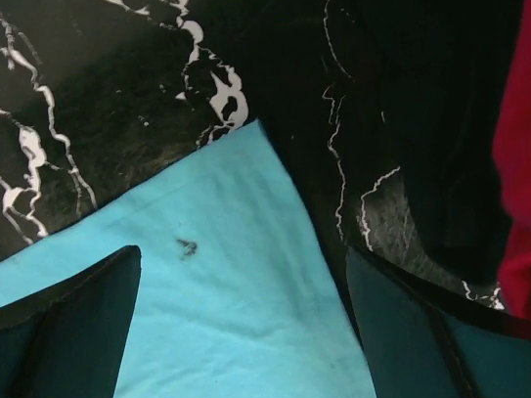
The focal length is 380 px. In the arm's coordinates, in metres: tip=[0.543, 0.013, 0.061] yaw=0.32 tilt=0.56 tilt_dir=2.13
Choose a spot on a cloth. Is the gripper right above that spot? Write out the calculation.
Cloth: at (243, 346)
Where the gripper would land: (256, 214)
Gap right in the image ≈ -0.008 m
Gap up in the image ≈ -0.085 m
Image right, in the arm's axes = (cos(yaw), sin(yaw)) = (cos(0.32), sin(0.32)) = (0.949, 0.315)
Image up, in the arm's axes = (-sin(yaw), cos(yaw)) = (-0.315, 0.949)
Move = gap right · image right + gap up · image up = -0.008 · (0.949, 0.315) + (-0.085) · (-0.315, 0.949) = (0.019, -0.083) m
Goal = tip + move = (0.543, 0.013) + (0.019, -0.083) = (0.562, -0.070) m
Distance to move = √(0.019² + (-0.083)²) = 0.085 m
Lined up (within 0.02 m)? 0.085 ≥ 0.02, so no
